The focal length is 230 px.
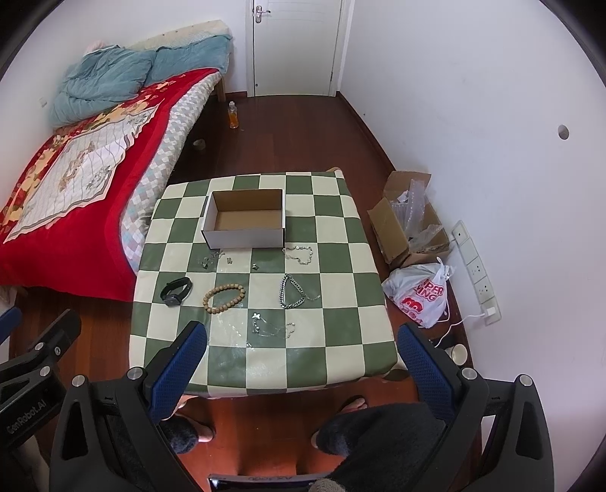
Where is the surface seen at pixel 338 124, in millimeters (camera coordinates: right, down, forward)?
(309, -1115, 1722)

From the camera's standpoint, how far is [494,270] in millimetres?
654

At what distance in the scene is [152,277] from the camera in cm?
46.9

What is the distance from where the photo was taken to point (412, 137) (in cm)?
106.9

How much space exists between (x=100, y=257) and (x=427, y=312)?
1.159 meters

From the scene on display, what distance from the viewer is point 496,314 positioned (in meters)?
0.634

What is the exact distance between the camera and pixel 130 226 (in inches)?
20.51

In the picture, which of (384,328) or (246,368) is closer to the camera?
(246,368)

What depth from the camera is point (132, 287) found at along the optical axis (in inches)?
23.85

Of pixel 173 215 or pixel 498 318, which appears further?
pixel 498 318

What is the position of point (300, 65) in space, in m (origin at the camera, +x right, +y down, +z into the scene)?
(-0.014, -1.892, 1.731)

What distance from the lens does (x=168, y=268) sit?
486mm

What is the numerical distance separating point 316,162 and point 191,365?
1480mm

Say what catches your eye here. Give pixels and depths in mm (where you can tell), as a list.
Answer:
- power strip (477, 273): 742 mm
- wooden bead bracelet (224, 298)
- thin necklace (271, 327)
- green-and-cream checkered table (341, 341): 434 mm
- open white cardboard box (244, 223)
- pearl bracelet (300, 254)

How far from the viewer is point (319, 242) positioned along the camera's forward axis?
1.807ft

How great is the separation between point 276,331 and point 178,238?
334mm

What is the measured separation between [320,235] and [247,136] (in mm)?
1356

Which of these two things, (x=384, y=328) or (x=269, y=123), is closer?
(x=384, y=328)
